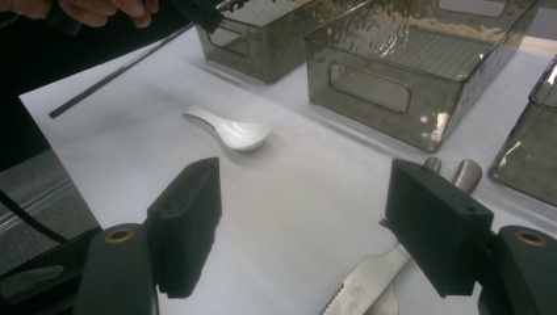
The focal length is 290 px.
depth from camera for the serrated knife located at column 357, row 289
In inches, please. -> 7 inches
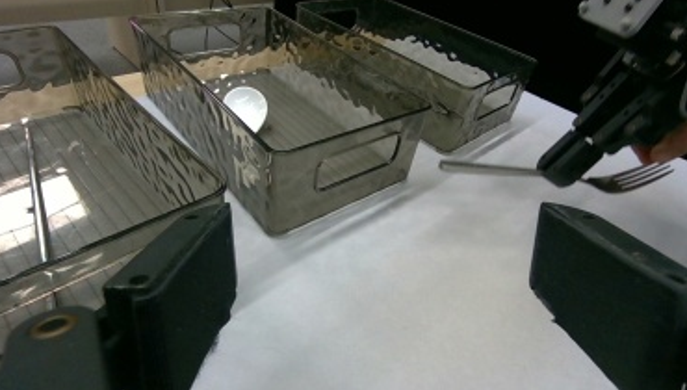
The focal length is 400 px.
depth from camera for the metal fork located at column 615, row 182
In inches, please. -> 16 inches
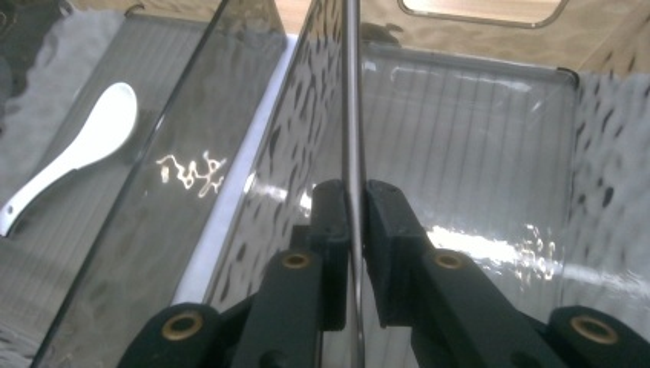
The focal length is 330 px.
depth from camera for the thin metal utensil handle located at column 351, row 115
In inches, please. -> 4 inches
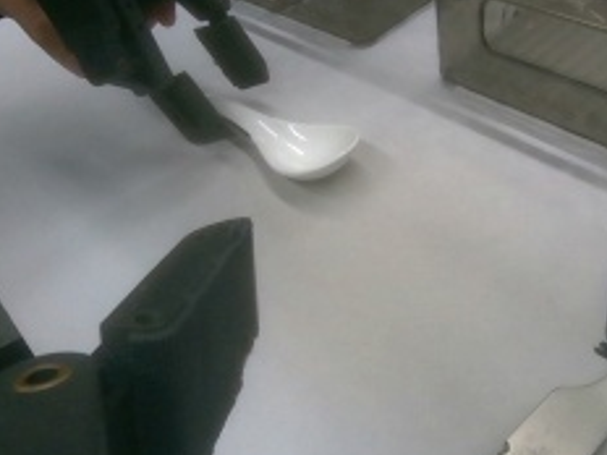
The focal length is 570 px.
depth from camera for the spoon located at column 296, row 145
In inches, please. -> 12 inches
